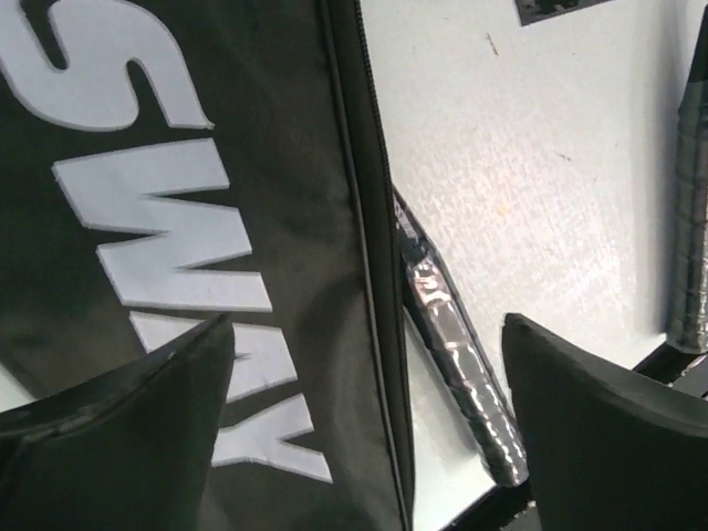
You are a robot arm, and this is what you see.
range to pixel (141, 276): 169 mm
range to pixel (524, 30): 202 mm
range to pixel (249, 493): 212 mm
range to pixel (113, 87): 155 mm
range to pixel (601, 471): 79 mm
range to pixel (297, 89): 171 mm
